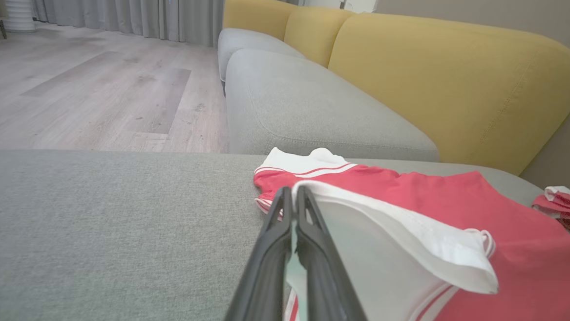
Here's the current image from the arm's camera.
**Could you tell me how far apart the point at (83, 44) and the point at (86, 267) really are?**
roughly 9.2 feet

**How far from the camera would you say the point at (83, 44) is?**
roughly 7.0 feet

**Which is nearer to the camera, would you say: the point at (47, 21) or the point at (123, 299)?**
the point at (123, 299)

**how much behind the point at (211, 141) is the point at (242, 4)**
roughly 4.0 feet

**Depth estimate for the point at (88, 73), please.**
roughly 5.1 feet

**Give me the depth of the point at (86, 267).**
roughly 0.5 feet

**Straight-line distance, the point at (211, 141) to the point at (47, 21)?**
roughly 10.5 feet

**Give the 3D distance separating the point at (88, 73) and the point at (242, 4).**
roughly 4.9 feet

